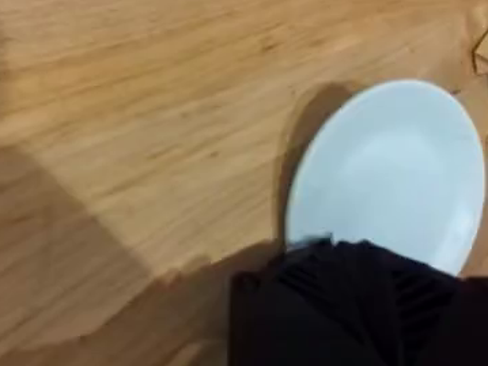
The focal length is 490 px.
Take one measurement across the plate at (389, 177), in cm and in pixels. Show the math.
Actual span ~ 7.6 cm
Edge pixels: (305, 155), (484, 185)
Span in the image = sqrt((484 - 305)**2 + (185 - 155)**2) = 181 px
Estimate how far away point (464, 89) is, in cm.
32.5
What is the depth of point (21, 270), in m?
0.126
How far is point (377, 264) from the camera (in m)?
0.142
